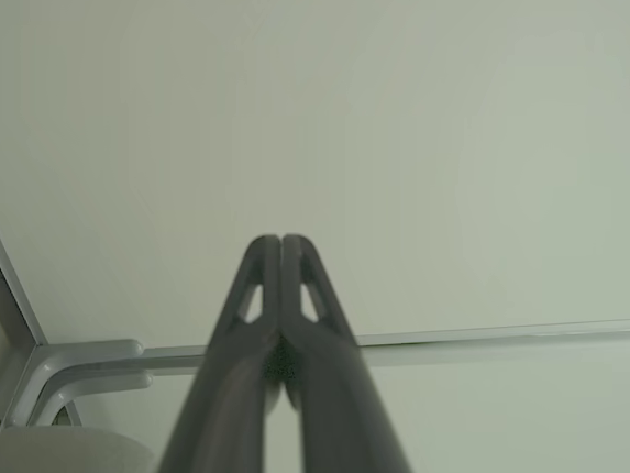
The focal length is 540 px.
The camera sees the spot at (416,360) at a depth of 0.917 metres.
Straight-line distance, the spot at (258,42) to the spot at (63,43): 0.236 metres.
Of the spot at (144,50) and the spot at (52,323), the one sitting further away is the spot at (52,323).
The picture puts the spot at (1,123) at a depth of 0.674 metres.
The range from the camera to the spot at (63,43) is 0.621 metres.
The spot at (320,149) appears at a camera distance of 0.710 metres.
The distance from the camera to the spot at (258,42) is 0.630 metres.
